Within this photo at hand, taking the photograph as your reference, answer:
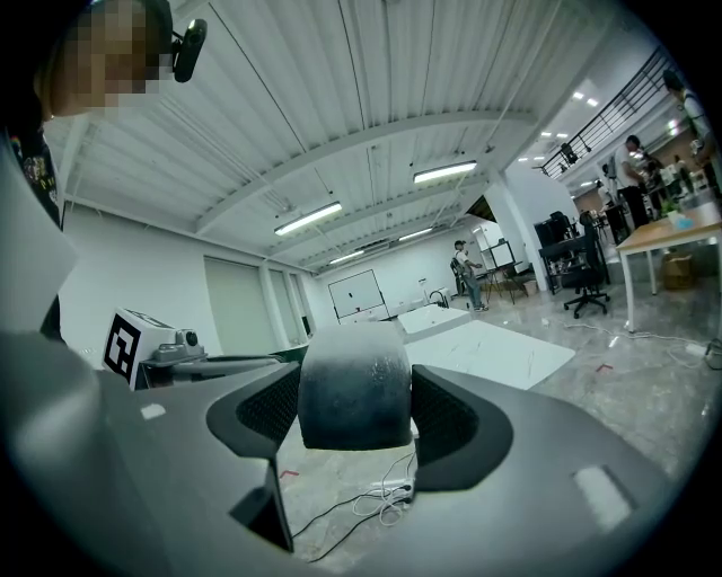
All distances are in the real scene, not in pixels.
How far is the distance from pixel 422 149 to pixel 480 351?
9.217 feet

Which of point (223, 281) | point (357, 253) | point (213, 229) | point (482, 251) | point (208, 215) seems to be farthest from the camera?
point (357, 253)

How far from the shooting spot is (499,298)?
350.0 cm

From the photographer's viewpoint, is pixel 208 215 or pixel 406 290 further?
pixel 406 290

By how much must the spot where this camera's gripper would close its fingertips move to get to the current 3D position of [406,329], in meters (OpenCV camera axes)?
(0.610, 0.542, 1.962)

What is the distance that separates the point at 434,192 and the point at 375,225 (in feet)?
5.545

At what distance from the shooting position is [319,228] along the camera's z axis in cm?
361.8

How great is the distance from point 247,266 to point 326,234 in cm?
198.7

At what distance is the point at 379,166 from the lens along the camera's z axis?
231.1cm

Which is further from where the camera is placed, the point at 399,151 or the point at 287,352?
the point at 287,352

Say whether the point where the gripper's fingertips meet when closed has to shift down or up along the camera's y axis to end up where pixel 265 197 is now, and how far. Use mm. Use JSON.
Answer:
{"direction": "up", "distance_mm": 1297}

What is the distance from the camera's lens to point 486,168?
287.2cm

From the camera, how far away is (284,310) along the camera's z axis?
170.37 inches

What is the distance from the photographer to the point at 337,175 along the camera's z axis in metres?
2.254

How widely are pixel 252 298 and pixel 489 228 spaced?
6681 mm

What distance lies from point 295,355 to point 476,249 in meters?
5.624

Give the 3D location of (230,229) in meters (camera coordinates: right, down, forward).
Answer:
(-2.213, -0.923, 2.463)

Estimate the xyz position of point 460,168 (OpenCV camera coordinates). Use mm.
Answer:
(1682, -1890, 2253)

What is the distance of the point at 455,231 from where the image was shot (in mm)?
4723

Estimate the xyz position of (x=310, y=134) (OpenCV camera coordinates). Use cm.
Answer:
(-52.0, -160.4, 146.0)

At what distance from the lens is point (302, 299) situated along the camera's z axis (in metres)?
4.841

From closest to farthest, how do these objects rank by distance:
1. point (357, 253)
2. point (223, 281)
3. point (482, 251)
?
point (223, 281)
point (482, 251)
point (357, 253)

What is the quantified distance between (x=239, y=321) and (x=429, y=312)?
3.411 metres

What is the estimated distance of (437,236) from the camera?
4.794m

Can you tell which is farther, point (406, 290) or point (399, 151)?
point (406, 290)

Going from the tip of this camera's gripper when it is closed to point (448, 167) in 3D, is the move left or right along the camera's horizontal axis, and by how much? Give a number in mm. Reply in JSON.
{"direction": "right", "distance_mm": 1433}

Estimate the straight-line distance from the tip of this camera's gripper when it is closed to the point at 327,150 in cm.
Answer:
220.0
